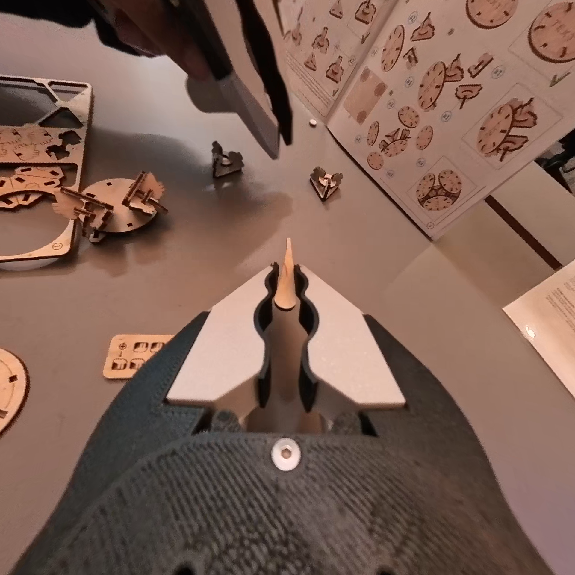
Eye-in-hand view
What distance is the spot at (324, 468) from the camera at, in cm? Round it. Number only.
=> 5
How far from the camera would you say the spot at (25, 117) is, in cm? Round it. Number only.
=> 20
Is the spot at (51, 216) more remote from the camera than the spot at (380, 166)?
=> No.
Tell me the distance between the camera and the spot at (135, 353). Use cm. Round it. Number only.
=> 14
depth from camera for the spot at (559, 36)
Use cm. Round it. Number only.
=> 16
The spot at (128, 260) is how far from the camera, in cm? Round it. Number only.
=> 17
